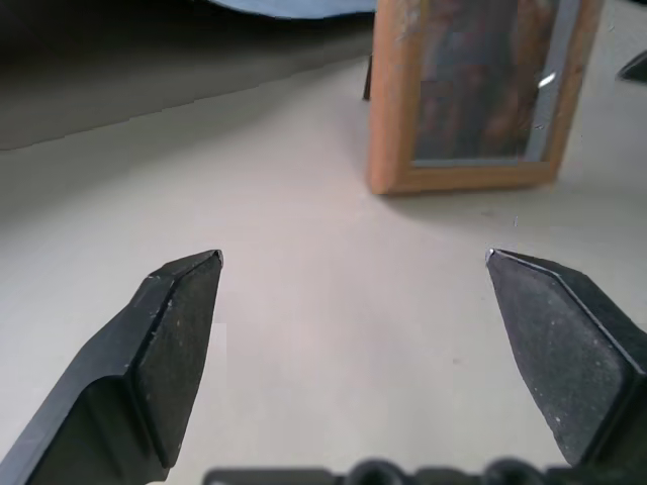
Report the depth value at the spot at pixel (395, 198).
Approximately 24.1 centimetres

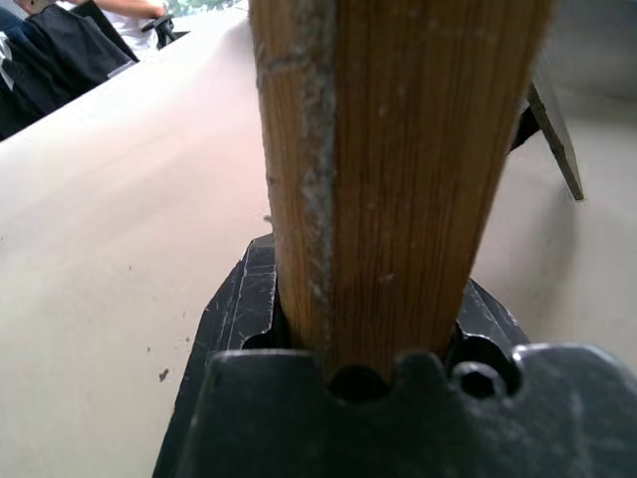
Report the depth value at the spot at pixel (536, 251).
Approximately 13.2 centimetres

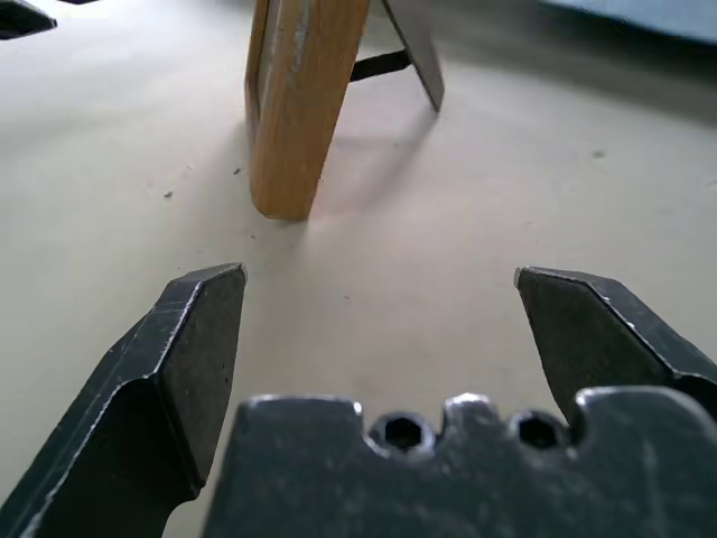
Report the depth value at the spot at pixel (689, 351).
Approximately 6.1 centimetres

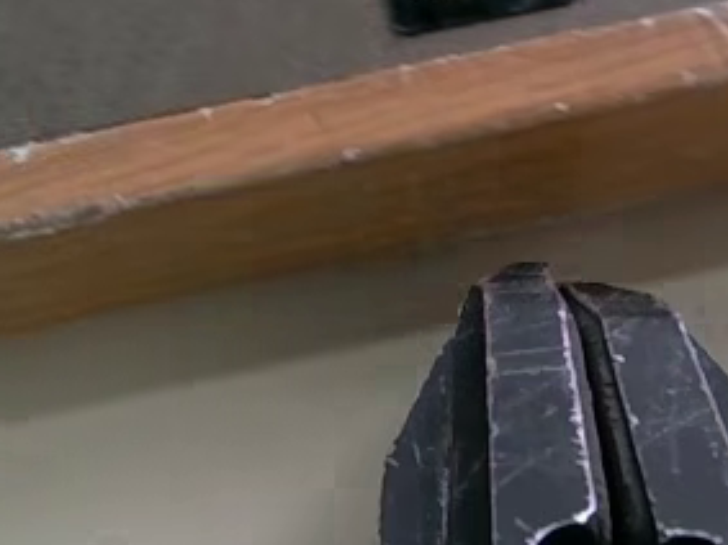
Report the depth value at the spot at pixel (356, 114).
Approximately 10.3 centimetres

